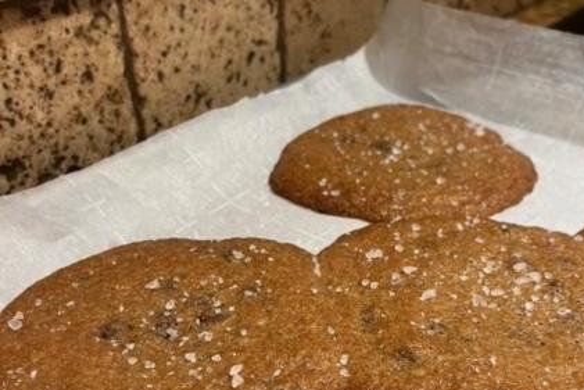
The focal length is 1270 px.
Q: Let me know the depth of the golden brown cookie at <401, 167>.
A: 40.0 cm
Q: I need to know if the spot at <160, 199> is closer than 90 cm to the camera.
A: yes
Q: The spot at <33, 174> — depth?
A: 38.4 cm
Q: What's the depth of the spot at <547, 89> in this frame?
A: 42.5 cm
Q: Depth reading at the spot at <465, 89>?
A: 44.2 cm
